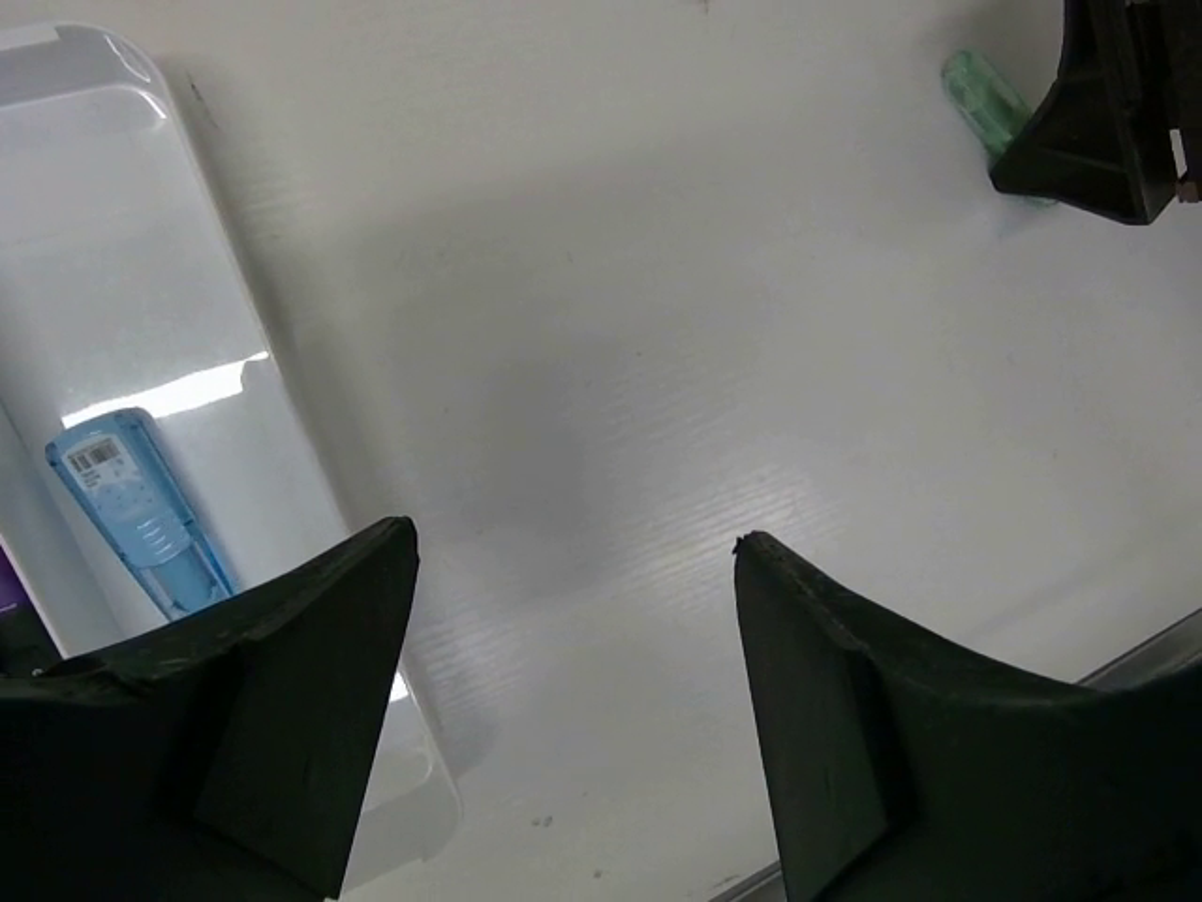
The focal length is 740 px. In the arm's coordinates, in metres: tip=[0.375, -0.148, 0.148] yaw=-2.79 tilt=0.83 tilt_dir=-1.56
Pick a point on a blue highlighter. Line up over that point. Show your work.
Blue highlighter: pixel (106, 459)
Going straight down, the gripper lands at: (461, 463)
Gap right in the image ≈ -0.111 m
Gap up in the image ≈ 0.006 m
Image right, in the arm's axes = (cos(yaw), sin(yaw)) = (cos(-2.79), sin(-2.79)) = (-0.939, -0.344)
Image up, in the arm's axes = (-sin(yaw), cos(yaw)) = (0.344, -0.939)
Move = gap right × image right + gap up × image up = -0.111 × (-0.939, -0.344) + 0.006 × (0.344, -0.939) = (0.106, 0.033) m
Goal = tip + move = (0.375, -0.148) + (0.106, 0.033) = (0.481, -0.115) m
Length of the move = √(0.106² + 0.033²) = 0.111 m
Lined up before the move (within 0.02 m)? 0.111 ≥ 0.02, so no
